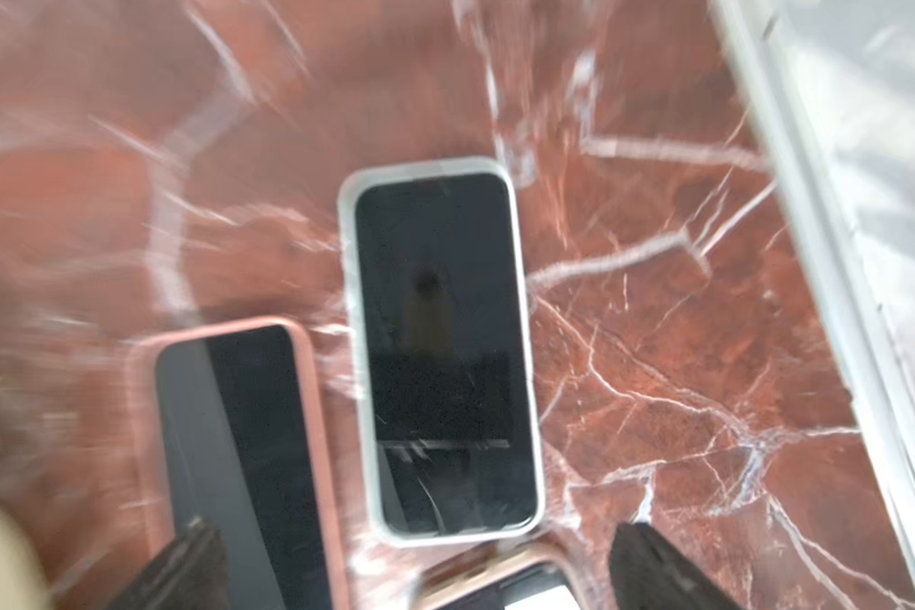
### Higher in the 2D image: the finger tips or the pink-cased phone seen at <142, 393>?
the pink-cased phone seen at <142, 393>

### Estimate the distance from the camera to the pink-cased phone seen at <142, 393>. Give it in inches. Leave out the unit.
8

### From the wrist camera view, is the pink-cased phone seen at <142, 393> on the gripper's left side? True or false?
true

